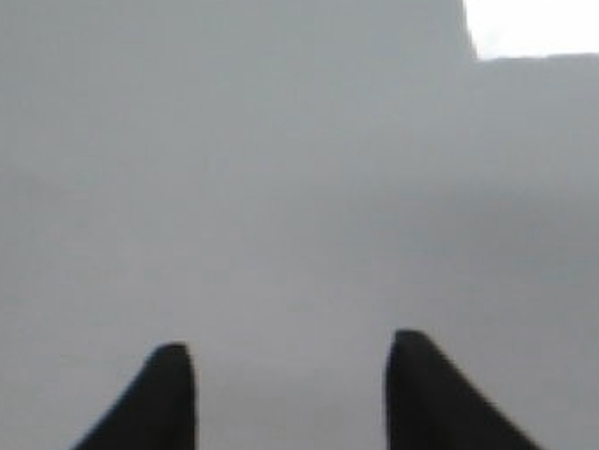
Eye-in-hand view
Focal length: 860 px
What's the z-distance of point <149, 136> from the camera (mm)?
331 mm
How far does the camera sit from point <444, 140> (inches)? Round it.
11 in
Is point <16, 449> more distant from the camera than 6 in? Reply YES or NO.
YES
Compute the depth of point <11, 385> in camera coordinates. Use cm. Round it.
33 cm
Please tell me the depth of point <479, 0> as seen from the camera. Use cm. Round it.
30 cm
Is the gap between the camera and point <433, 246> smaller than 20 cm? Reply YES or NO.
NO
